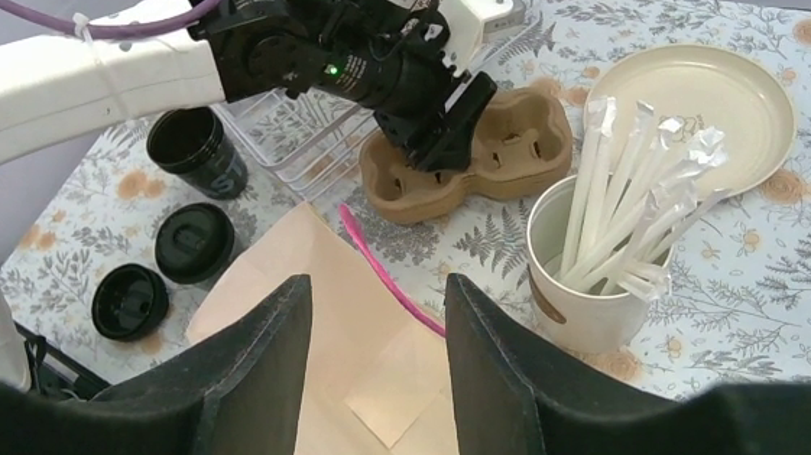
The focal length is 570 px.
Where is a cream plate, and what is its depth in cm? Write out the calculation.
Position in the image: (701, 85)
Endpoints: (604, 75), (788, 154)
Size in pixels = √((788 − 604)² + (154 − 75)²) = 200 px
True size ≈ 19.7 cm
Distance from the camera = focal length × true size / size in pixels = 570 × 19.7 / 200 = 56.1 cm
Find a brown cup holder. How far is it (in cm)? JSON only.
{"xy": [521, 145], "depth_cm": 60.9}
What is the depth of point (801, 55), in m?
0.606
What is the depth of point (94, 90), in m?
0.341
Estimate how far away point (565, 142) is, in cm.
55.1
